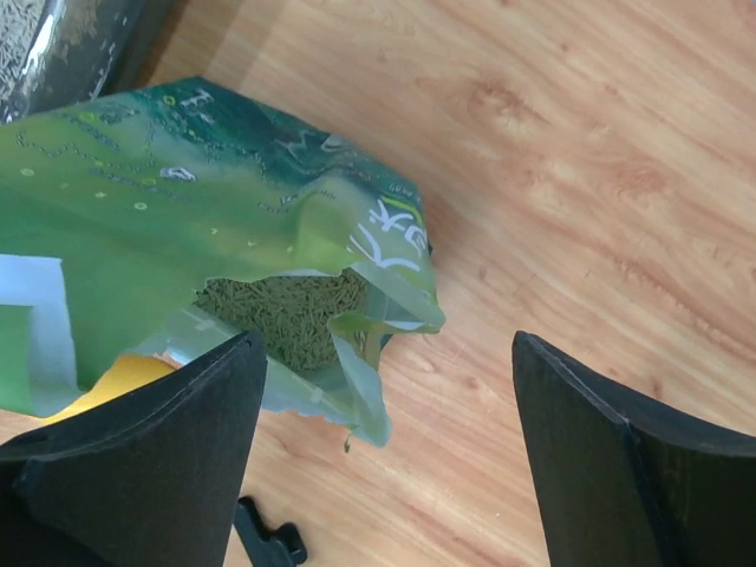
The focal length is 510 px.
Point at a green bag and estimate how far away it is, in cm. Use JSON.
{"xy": [170, 186], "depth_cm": 18.7}
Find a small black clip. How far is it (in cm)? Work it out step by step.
Position in the image: (274, 546)
Edge pixels: (243, 544), (288, 522)
Size in the image = √((288 − 243)² + (544 − 522)²) = 50 px
True size ≈ 3.7 cm
Depth = focal length × true size ÷ size in the image = 510 × 3.7 ÷ 50 = 37.7 cm
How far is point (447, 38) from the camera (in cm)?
35.4
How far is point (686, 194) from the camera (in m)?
0.367
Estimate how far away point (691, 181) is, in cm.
36.5
